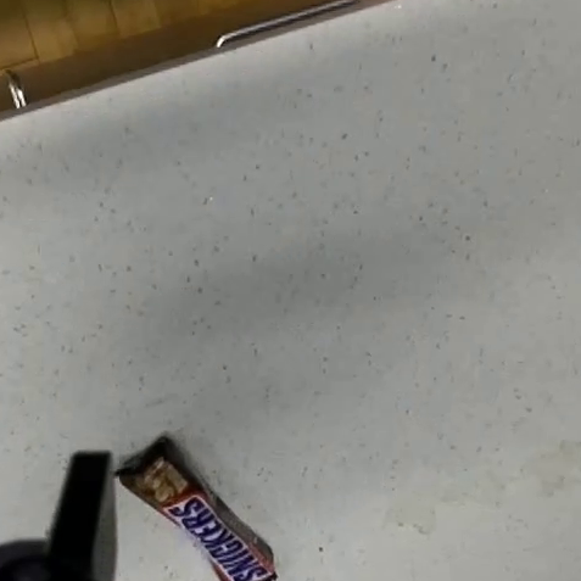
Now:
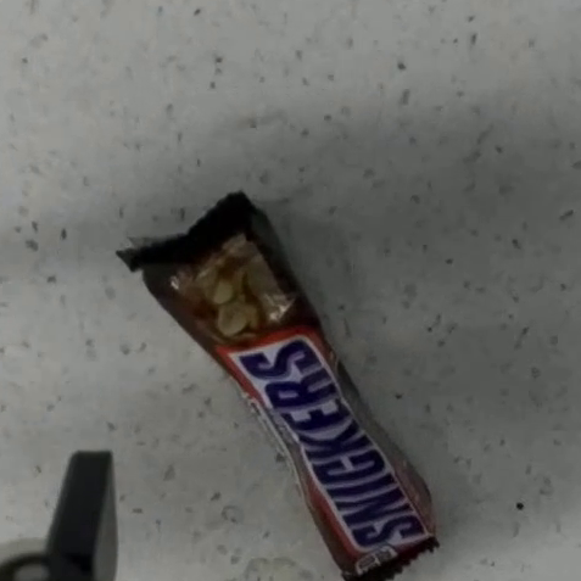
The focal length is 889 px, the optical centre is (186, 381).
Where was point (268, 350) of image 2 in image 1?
[180, 504]
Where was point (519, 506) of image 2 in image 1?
[320, 549]
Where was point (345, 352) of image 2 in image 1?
[220, 492]
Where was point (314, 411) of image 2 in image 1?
[205, 528]
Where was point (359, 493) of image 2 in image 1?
[233, 560]
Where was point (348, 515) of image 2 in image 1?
[229, 570]
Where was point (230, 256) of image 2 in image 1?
[157, 468]
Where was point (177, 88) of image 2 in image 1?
[124, 393]
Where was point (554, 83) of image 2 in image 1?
[297, 362]
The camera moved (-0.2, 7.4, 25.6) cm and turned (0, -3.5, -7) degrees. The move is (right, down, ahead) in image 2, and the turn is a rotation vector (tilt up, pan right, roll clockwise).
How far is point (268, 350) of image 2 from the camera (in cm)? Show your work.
Match in image 1: (180, 504)
Lens distortion: small
Without the rotation = (180, 504) rotated by (0, 3.5, 7) degrees = (219, 506)
Disparity in y = 506 - 350 = 156 px
Pixels from centre = 506 - 381 = 125 px
Depth = (focal length * move down - pixels from centre * move ahead) / disparity = (889 * 7.4 - 125 * 25.6) / 156 = (6578.6 - 3200) / 156 = 3378.6 / 156 = 21.7 cm
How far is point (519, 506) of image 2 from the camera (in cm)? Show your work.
Match in image 1: (320, 549)
Lens distortion: small
Without the rotation = (320, 549) rotated by (0, 3.5, 7) degrees = (354, 569)
Disparity in x = 354 - 519 = -165 px
Pixels from centre = 354 - 186 = 168 px
Depth = (focal length * move right - pixels from centre * move ahead) / disparity = (889 * (-0.2) - 168 * 25.6) / (-165) = (-177.8 - 4300.8) / (-165) = -4478.6 / (-165) = 27.1 cm
